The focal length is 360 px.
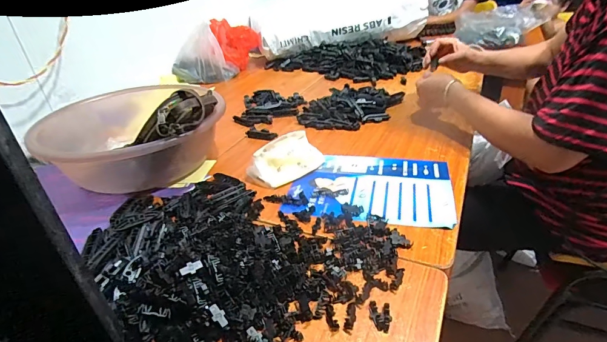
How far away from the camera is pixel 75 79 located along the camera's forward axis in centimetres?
147.5

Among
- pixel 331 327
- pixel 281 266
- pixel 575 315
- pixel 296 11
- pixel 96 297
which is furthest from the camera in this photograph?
pixel 296 11

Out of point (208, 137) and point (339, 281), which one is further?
point (208, 137)

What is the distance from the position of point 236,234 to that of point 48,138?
1.588 feet

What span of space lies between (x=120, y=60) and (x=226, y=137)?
109.1cm

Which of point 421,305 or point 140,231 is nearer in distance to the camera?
point 421,305

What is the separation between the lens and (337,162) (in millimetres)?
729

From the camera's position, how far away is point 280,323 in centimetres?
41.0

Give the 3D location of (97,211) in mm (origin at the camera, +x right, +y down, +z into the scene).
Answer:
(-391, 76, 676)

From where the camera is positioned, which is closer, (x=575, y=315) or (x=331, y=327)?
(x=331, y=327)

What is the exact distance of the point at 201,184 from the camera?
68.2 cm

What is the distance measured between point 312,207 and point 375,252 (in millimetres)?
142

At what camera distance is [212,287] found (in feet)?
1.341

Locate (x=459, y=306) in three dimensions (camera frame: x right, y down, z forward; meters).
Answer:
(0.433, 0.376, 0.990)

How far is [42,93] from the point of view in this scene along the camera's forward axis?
93.2 cm

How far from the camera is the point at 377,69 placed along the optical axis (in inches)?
47.50

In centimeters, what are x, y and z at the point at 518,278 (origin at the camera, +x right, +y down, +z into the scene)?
(68.5, 34.1, 113.6)

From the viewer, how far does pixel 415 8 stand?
1.457m

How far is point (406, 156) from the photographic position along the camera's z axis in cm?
74.0

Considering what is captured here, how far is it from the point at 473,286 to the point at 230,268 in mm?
799

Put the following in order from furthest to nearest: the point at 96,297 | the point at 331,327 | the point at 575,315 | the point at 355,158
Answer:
1. the point at 575,315
2. the point at 355,158
3. the point at 331,327
4. the point at 96,297

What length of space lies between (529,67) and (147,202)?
0.945 meters

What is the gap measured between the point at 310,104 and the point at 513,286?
0.869 metres
